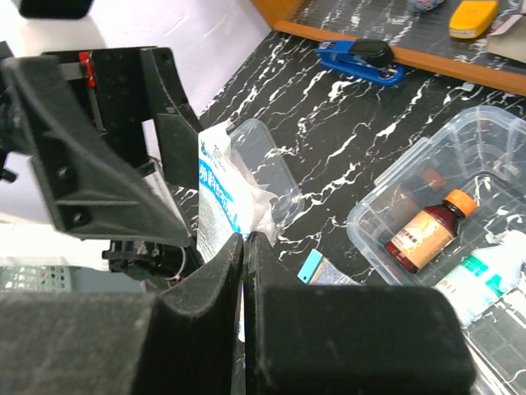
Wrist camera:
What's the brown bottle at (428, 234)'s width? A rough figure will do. I'd estimate 41 mm.
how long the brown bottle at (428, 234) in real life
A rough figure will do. It's about 98 mm long.
